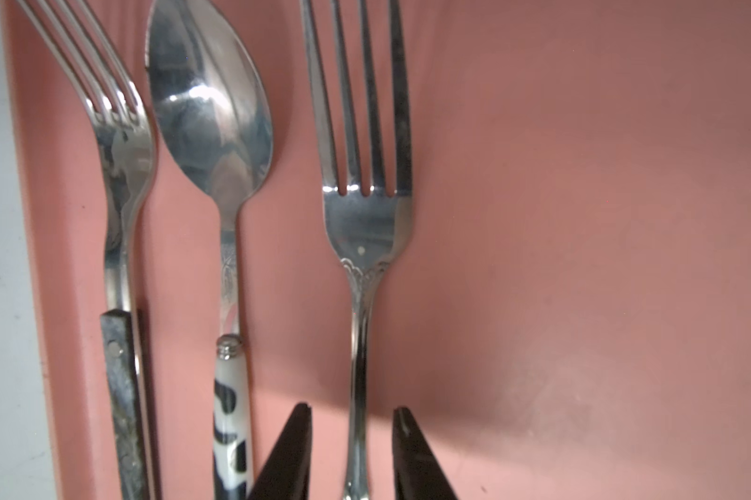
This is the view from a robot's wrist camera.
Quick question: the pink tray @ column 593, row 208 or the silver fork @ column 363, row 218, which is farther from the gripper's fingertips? The pink tray.
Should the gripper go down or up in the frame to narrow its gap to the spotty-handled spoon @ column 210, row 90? Up.
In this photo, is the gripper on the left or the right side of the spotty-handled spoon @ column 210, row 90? Right.
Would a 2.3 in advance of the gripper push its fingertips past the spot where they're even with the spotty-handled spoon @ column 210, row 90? Yes.
